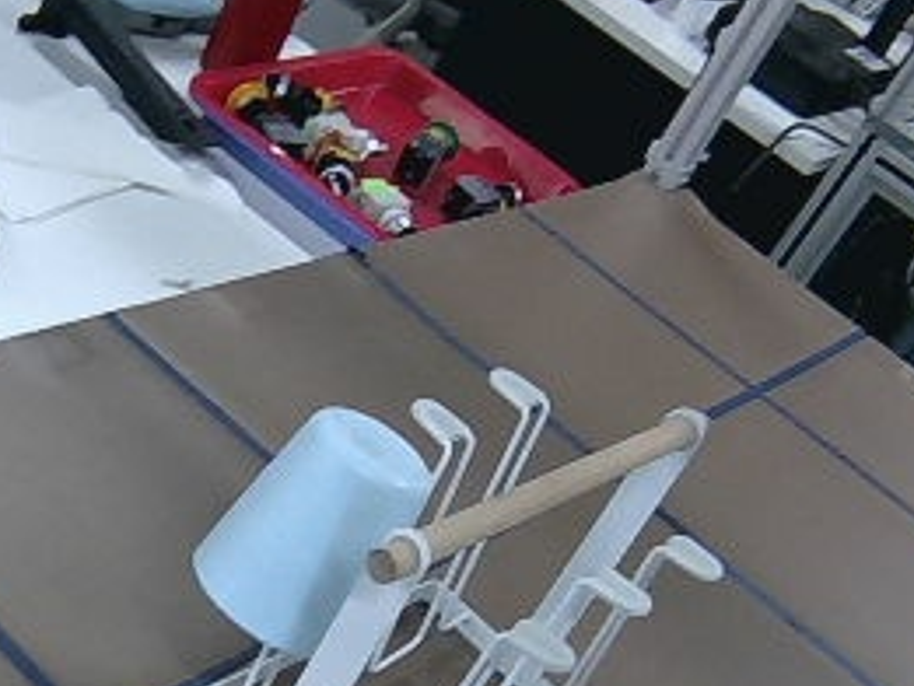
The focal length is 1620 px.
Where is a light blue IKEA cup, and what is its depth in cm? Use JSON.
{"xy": [348, 481], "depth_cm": 63.2}
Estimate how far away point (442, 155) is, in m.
1.428
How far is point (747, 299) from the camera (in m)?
1.336
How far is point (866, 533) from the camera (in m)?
1.116
